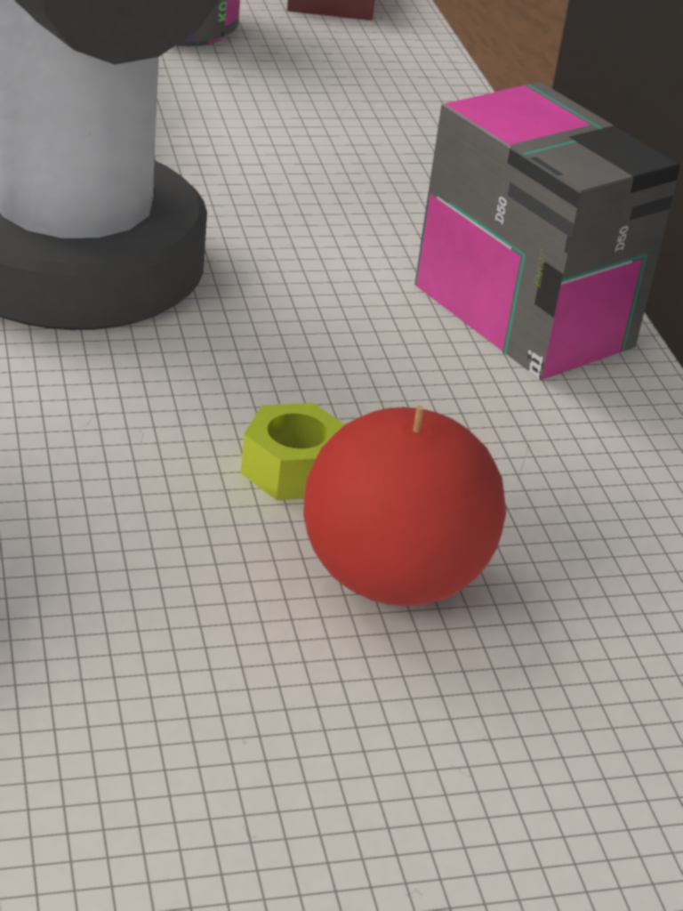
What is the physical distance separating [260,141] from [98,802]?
0.49 meters

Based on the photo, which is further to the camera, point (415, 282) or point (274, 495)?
point (415, 282)

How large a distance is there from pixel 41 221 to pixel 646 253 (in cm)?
27.4

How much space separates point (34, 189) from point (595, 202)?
0.25 m

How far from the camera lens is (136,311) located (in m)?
0.77

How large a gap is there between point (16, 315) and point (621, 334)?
279 mm

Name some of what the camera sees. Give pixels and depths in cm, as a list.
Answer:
- box (542, 227): 74.3 cm

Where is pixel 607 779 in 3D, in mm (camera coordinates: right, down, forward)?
(91, 111, 577)

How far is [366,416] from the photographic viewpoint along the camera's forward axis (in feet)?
2.05

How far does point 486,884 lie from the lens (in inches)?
21.07

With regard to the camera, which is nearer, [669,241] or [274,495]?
[274,495]

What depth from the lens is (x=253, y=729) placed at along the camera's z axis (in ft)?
1.90

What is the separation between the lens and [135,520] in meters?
0.66

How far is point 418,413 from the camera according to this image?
1.986 ft

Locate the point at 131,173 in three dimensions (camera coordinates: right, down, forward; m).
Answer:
(-0.094, -0.127, 0.760)

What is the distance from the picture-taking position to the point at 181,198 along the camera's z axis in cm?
80.6

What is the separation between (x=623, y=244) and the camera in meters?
0.76

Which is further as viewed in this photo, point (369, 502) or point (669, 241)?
point (669, 241)
